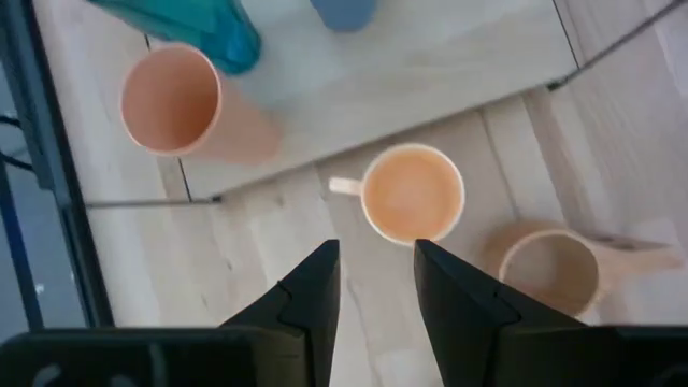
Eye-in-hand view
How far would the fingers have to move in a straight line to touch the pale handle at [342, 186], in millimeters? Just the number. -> 205
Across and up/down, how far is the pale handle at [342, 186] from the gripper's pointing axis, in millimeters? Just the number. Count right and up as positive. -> (-15, -42)
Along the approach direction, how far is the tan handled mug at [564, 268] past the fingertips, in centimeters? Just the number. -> 18.6
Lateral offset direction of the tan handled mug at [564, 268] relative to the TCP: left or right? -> right
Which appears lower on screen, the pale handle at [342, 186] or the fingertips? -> the fingertips
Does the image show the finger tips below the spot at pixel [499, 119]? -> yes
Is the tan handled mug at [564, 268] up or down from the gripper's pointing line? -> down
